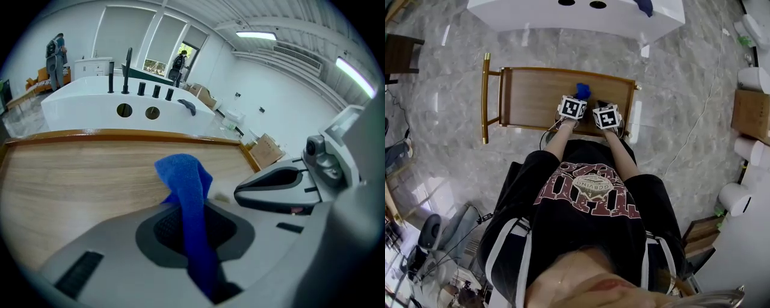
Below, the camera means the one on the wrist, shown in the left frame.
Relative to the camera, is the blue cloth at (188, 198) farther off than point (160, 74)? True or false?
False.

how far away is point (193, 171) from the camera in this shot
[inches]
It's roughly 3.9in from the lens.

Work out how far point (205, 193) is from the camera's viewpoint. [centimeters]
Maybe 11.2cm.

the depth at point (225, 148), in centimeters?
Roughly 23.0cm from the viewpoint.

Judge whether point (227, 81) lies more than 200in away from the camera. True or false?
False.

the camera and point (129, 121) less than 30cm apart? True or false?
False.

